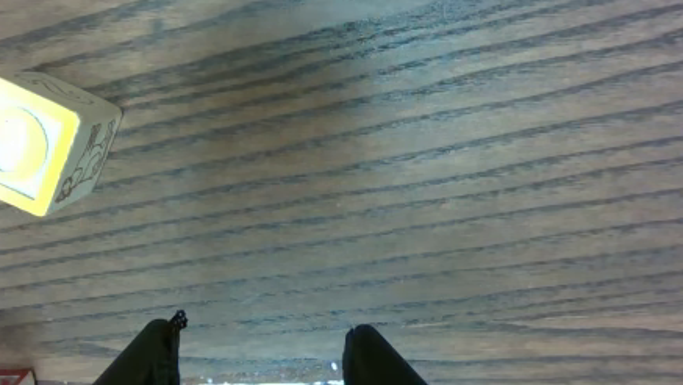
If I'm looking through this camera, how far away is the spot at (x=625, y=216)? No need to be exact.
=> 165 mm
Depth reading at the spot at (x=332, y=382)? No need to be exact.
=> 172 mm
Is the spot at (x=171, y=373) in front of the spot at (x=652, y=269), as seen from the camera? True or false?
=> true
